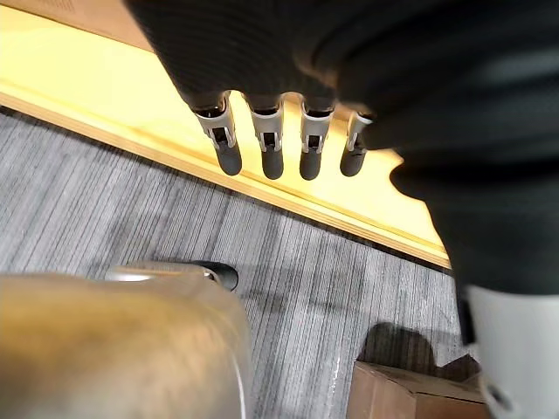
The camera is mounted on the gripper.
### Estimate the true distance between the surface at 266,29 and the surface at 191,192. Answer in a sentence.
In the real scene, the surface at 266,29 and the surface at 191,192 are separated by 0.516 m, point to point.

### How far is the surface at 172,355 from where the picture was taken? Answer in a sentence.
The camera is separated from the surface at 172,355 by 0.111 m.

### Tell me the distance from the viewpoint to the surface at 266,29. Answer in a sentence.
The z-distance from the camera to the surface at 266,29 is 0.058 m.

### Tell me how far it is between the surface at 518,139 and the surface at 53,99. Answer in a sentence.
The estimated distance from the surface at 53,99 to the surface at 518,139 is 0.453 m.

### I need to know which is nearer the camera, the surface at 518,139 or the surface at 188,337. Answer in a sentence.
Between the surface at 518,139 and the surface at 188,337, the one closer to the camera is the surface at 518,139.

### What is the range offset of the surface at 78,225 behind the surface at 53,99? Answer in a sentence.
In this image, the surface at 78,225 is behind the surface at 53,99 by roughly 0.150 m.

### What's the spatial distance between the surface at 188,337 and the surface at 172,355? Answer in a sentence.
The distance separating the surface at 188,337 and the surface at 172,355 is roughly 0.016 m.

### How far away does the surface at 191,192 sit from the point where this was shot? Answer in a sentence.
The image puts the surface at 191,192 at a depth of 0.537 m.

